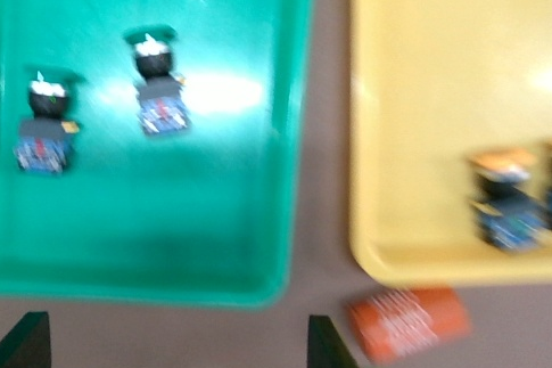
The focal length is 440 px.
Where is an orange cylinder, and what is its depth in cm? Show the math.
Position in the image: (408, 322)
Endpoints: (356, 336), (461, 301)
Apparent span = √((461 - 356)² + (336 - 301)²) = 111 px
Real span ≈ 8.6 cm
Distance = focal length × real span / apparent span = 440 × 8.6 / 111 = 34.1 cm
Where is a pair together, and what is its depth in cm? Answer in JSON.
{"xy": [507, 199], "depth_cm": 35.3}
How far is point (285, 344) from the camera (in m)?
0.37
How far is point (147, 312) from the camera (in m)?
0.36
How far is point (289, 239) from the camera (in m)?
0.35
